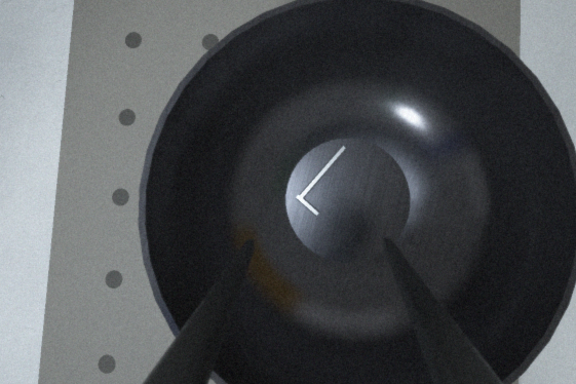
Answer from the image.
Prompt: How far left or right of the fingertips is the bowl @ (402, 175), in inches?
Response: Right 2.0 inches

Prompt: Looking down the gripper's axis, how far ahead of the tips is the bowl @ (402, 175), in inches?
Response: 3.8 inches

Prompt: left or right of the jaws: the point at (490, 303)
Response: Right

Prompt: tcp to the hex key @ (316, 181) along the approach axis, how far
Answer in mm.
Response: 95 millimetres

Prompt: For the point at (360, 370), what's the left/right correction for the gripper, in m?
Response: Right 0.021 metres

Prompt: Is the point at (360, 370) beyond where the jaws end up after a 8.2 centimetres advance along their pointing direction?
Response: No

